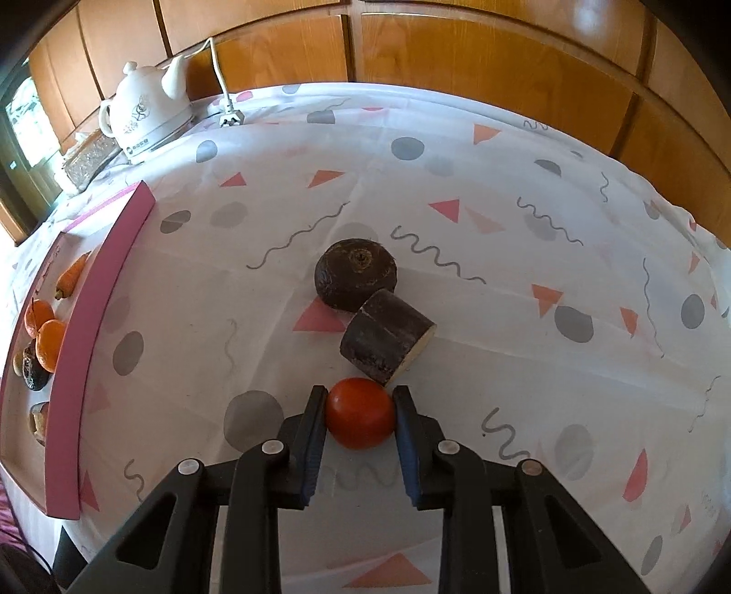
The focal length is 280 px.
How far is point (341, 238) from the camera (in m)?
0.18
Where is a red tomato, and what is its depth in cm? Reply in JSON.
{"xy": [360, 418], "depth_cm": 10.0}
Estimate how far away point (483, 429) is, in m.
0.12
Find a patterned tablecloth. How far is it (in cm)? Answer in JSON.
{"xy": [457, 151], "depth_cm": 21.5}
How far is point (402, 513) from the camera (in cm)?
9.8
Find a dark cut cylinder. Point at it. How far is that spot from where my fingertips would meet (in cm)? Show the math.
Where the fingertips would meet: pixel (361, 396), depth: about 12.9 cm
Dark cut cylinder: pixel (386, 343), depth: about 10.7 cm
Ahead = object depth - fingertip depth = 10.7 - 12.9 = -2.2 cm
Right of the fingertips: about 0.9 cm
Down from the fingertips: about -2.7 cm
Total distance = sqrt(ahead^2 + right^2 + down^2) = sqrt((-2.2)^2 + 0.9^2 + (-2.7)^2) = 3.6 cm
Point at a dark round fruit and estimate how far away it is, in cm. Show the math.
Position in the image: (355, 274)
Edge pixels: (317, 293), (389, 253)
Size in the image = sqrt((389 - 317)^2 + (293 - 253)^2) = 82 px
Physical size: about 4.3 cm
Depth = focal length * physical size / size in the image = 280 * 4.3 / 82 = 14.7 cm
